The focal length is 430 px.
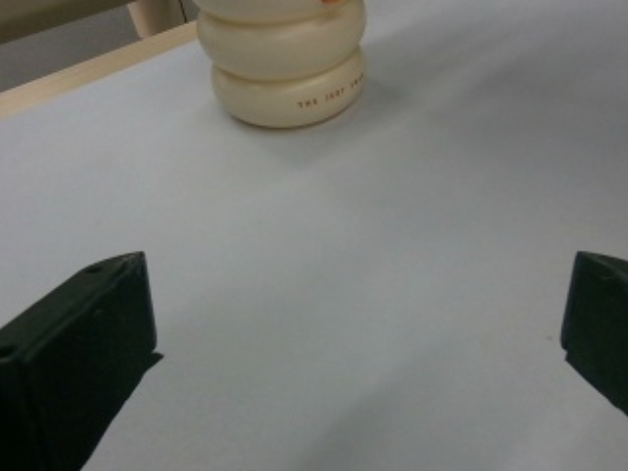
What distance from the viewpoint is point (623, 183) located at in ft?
0.72

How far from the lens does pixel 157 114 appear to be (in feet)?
0.99

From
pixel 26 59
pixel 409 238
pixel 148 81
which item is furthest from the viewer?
pixel 26 59

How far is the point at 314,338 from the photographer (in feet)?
0.59

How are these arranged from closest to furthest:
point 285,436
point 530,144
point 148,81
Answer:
point 285,436
point 530,144
point 148,81

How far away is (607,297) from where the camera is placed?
0.248 feet

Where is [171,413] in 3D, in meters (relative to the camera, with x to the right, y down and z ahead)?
(-0.054, 0.068, 0.163)

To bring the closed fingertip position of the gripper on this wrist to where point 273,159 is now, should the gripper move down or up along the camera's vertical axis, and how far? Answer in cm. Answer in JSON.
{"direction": "up", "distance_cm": 5.3}

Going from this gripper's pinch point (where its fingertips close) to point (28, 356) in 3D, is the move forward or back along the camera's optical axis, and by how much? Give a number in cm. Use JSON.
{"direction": "back", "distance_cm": 5.5}

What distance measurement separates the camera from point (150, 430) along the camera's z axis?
160mm

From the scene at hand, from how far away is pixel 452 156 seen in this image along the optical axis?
0.25m

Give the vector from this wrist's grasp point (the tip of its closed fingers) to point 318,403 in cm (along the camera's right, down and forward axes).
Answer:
(-1.0, 5.6, 4.8)

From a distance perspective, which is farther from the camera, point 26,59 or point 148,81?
point 26,59

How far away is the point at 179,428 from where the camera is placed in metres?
0.16

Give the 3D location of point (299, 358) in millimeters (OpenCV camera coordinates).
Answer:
(-6, 50, 174)

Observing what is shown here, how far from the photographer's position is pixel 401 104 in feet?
0.94

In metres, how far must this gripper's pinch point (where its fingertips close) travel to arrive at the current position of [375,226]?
0.11

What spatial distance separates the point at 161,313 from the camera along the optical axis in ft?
0.64

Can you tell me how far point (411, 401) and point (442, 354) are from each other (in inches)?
0.93

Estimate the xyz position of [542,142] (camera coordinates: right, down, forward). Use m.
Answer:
(0.135, -0.055, 0.248)

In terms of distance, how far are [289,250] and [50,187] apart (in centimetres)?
15.9

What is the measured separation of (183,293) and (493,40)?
0.31 m

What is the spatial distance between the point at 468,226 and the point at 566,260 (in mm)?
46

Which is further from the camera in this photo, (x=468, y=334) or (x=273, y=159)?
(x=273, y=159)

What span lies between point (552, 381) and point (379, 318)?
70 mm

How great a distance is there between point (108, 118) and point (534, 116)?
0.29 metres

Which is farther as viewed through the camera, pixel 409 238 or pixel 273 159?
pixel 273 159
